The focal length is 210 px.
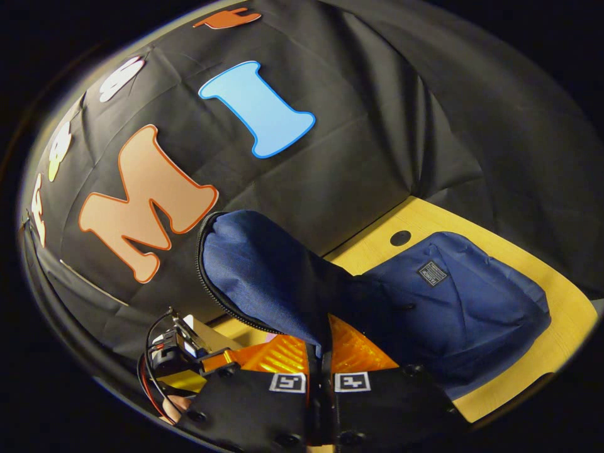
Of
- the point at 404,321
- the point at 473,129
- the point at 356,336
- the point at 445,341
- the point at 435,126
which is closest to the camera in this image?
the point at 356,336

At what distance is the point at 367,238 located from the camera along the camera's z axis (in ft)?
1.614

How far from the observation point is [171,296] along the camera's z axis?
0.447 m

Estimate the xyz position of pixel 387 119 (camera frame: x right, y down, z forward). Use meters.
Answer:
(0.196, -0.296, 0.385)

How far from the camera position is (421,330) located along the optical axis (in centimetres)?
19.1

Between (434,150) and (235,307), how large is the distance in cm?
58.4

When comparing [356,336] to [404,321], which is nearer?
[356,336]

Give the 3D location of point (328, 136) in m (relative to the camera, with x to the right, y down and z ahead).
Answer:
(0.053, -0.221, 0.388)

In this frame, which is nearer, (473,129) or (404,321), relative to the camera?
(404,321)

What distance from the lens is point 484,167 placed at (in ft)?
1.145

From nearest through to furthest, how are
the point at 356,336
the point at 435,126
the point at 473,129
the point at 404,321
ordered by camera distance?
the point at 356,336 → the point at 404,321 → the point at 473,129 → the point at 435,126

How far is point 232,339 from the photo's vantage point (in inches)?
19.92

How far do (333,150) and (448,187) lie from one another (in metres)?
0.375

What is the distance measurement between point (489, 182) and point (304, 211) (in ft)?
1.746

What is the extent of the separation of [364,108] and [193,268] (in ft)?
1.940

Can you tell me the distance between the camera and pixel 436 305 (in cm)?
20.7

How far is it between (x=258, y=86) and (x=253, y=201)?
290 mm

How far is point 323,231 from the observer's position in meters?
0.478

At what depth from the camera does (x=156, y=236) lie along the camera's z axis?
14.78 inches

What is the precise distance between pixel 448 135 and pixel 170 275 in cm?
83.6

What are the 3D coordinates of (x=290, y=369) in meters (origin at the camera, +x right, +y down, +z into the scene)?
(-0.008, 0.078, 0.074)

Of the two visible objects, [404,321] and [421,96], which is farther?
[421,96]

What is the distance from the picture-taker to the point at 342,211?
0.467 metres
